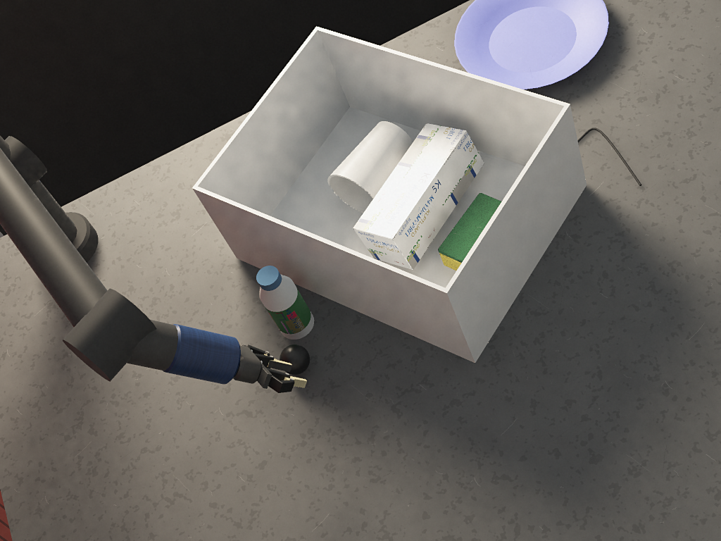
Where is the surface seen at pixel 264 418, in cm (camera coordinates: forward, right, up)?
(162.6, -12.5, -19.2)

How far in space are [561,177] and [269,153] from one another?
1.357 ft

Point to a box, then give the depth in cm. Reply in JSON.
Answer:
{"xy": [419, 195], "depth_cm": 164.9}

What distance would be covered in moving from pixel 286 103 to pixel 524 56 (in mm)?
367

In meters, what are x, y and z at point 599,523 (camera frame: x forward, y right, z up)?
(1.429, 0.273, -0.288)

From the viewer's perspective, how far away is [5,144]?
1.695 m

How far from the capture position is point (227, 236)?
1.725m

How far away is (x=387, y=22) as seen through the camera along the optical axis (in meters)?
2.398

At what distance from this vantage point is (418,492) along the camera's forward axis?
1.511m

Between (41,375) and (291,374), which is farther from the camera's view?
(41,375)

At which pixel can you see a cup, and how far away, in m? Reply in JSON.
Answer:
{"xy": [370, 165], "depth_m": 1.706}

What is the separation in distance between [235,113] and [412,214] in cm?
87.3

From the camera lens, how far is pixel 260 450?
5.254 ft

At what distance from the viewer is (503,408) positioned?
1.541 metres

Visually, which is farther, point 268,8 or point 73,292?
point 268,8

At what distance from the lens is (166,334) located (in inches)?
54.96

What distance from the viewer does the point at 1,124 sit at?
7.322 feet

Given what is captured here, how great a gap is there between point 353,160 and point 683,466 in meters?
0.600

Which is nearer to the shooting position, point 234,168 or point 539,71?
point 234,168
